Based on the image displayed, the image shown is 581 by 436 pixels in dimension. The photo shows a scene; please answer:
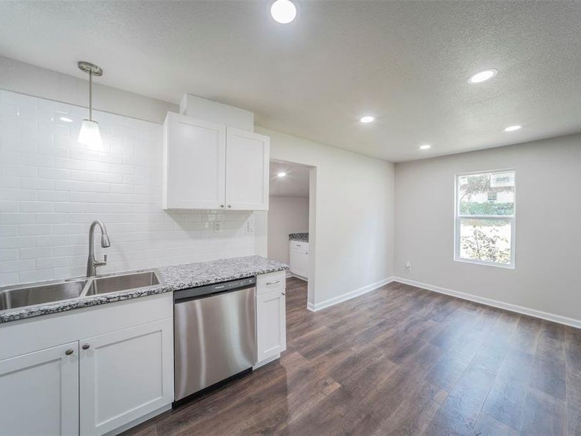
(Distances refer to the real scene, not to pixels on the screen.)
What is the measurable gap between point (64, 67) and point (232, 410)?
2754mm

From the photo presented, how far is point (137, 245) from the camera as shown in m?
2.11

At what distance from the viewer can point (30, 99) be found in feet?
5.78

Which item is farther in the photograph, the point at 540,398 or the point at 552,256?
the point at 552,256

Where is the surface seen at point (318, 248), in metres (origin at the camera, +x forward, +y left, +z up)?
(3.43, -0.43, -0.45)

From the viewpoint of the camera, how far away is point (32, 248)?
1.75 m

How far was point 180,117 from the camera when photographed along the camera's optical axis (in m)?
1.98

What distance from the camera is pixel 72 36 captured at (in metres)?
1.45

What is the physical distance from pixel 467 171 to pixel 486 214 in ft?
2.41

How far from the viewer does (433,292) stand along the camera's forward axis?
4.07 m

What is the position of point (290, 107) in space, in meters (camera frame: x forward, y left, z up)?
(2.26, -0.01, 1.06)

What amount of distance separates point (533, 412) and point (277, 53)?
3.10 m

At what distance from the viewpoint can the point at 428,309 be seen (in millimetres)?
3382

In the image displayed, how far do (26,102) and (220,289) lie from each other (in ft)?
6.26

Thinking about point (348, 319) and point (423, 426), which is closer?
point (423, 426)

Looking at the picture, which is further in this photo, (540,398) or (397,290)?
(397,290)

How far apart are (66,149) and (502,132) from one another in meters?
4.44

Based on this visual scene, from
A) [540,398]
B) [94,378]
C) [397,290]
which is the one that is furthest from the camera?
[397,290]

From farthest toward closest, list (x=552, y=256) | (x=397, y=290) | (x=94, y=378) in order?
(x=397, y=290) → (x=552, y=256) → (x=94, y=378)

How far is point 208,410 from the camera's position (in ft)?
5.62

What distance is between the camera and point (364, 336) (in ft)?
8.80

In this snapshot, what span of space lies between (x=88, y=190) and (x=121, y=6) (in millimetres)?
1327

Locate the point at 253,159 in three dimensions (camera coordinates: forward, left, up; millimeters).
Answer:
(2355, 351, 583)
